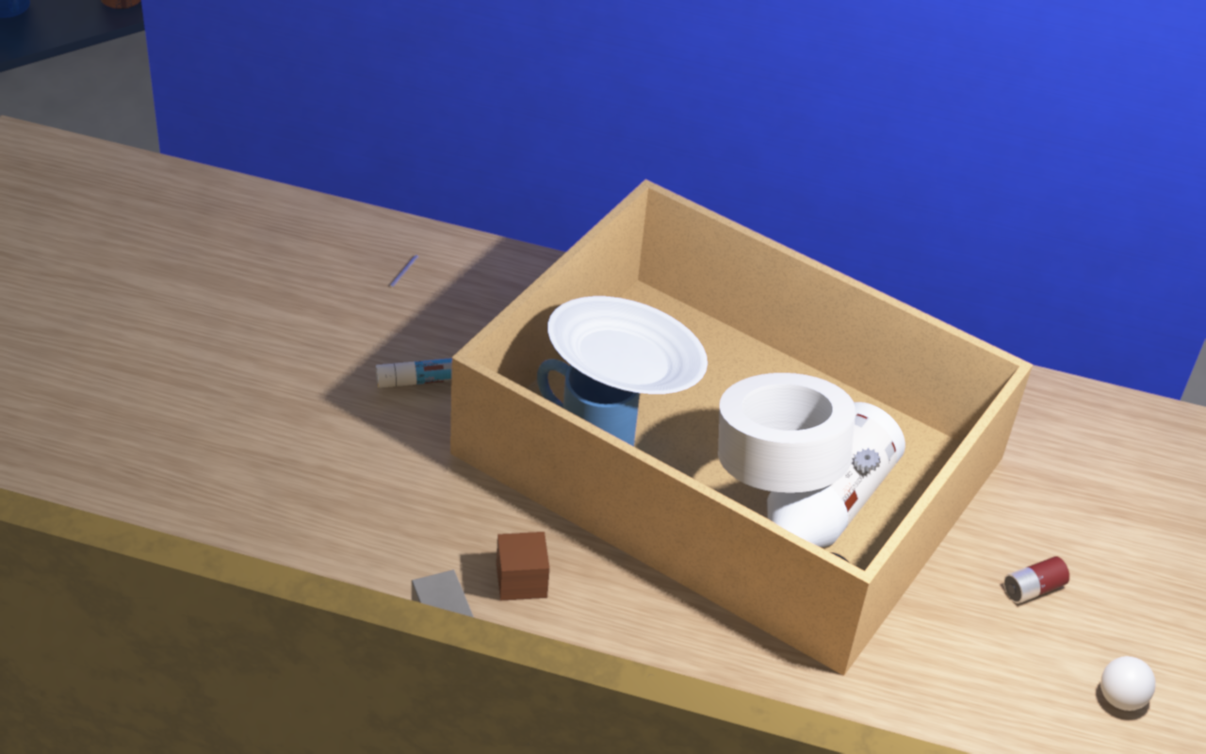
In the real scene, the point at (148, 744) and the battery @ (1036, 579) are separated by 0.8 m, point to point.
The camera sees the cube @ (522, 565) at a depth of 1.6 m.
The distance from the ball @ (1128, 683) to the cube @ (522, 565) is 0.5 m.
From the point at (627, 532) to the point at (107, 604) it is 0.7 m.
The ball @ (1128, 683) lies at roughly 1.5 m from the camera.
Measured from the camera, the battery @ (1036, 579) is 1.6 m away.
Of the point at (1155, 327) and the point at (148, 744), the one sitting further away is the point at (1155, 327).
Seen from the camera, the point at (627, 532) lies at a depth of 1.6 m.
